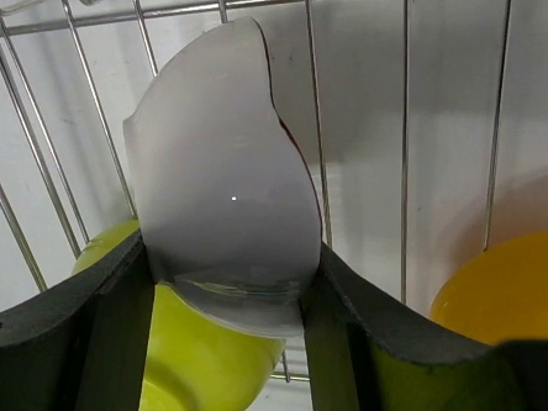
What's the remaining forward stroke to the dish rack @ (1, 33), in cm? Approximately 8.8 cm
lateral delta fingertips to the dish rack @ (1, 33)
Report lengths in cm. Left by 9.6 cm
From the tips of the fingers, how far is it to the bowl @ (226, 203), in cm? Approximately 3.3 cm
